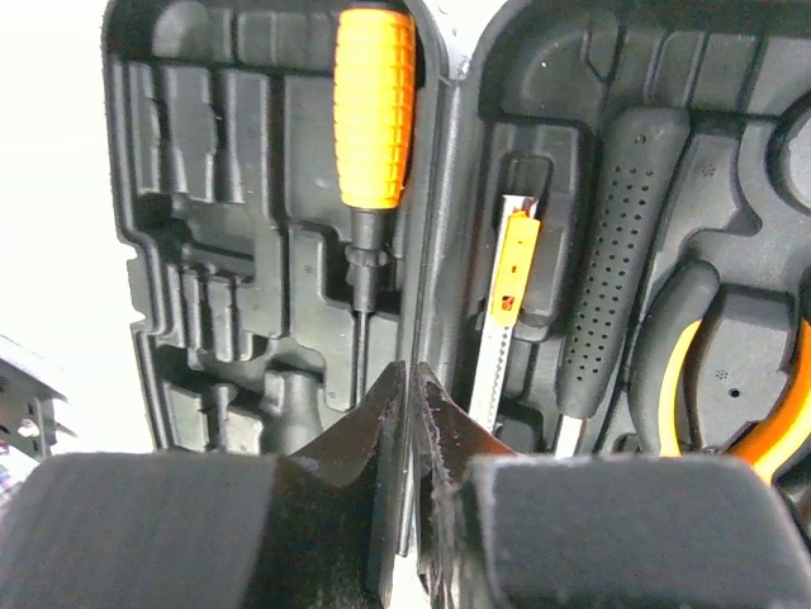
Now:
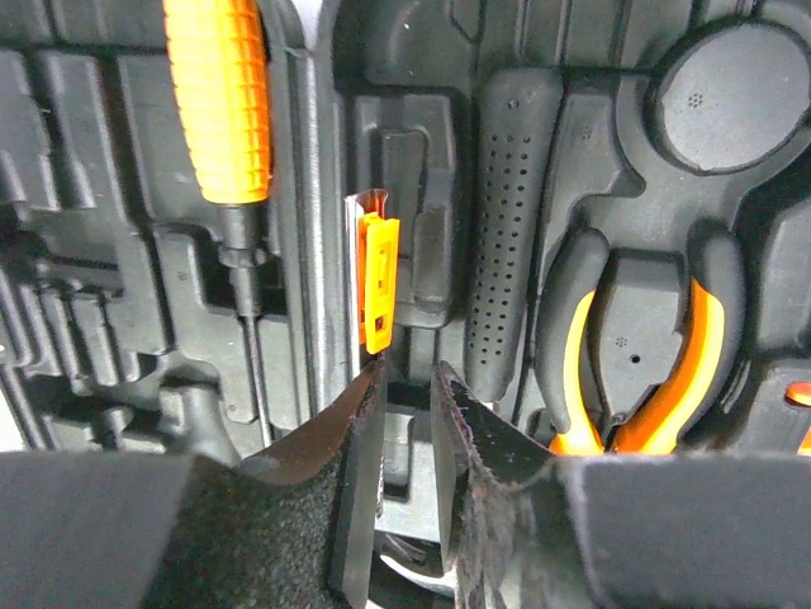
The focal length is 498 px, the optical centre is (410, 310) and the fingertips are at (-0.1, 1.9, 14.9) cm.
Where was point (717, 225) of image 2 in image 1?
out of view
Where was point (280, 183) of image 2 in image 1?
[413, 194]
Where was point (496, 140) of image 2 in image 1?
[619, 171]
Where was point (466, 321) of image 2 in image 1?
[566, 338]
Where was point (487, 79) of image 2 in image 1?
[615, 115]
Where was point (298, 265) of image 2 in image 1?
[419, 269]
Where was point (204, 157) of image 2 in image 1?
[350, 166]
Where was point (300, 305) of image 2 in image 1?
[415, 305]
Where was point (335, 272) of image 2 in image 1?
[451, 279]
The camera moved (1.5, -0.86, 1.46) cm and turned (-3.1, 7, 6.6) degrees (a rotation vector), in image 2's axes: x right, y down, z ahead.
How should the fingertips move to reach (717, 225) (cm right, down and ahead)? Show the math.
In image 1: out of view, so can't triangulate
Estimated depth ≈ 14.5 cm
Right of the camera ≈ 9.1 cm
Down from the camera ≈ -2.5 cm
From the fingertips = (right, down, depth) − fingertips = (9.1, -2.5, 14.5) − (-0.1, 1.9, 14.9) = (9.2, -4.4, -0.4) cm
Is that point where the fingertips would close? no
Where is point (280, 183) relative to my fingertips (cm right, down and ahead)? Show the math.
In image 1: (413, 194)
Lens distortion: small
Without the rotation = (413, 194) rotated by (3.1, -7, -6.6) degrees = (336, 168)
Disparity in x = 336 − 280 = 56 px
Pixels from centre = 336 − 410 = -74 px
Depth = (focal length × move right − pixels from centre × move ahead) ÷ disparity = (498 × 1.5 − (-74) × 1.46) ÷ 56 = (747 − (-108.04)) ÷ 56 = 855.04 ÷ 56 = 15.3 cm
Right of the camera = (x − centre x) × depth ÷ focal length = (280 − 410) × 15.3 ÷ 498 = -4.0 cm
Down from the camera = (y − centre y) × depth ÷ focal length = (183 − 310) × 15.3 ÷ 498 = -3.9 cm
From the fingertips = (right, down, depth) − fingertips = (-4.0, -3.9, 15.3) − (-0.1, 1.9, 14.9) = (-3.9, -5.8, 0.4) cm
Is that point where the fingertips would close? no
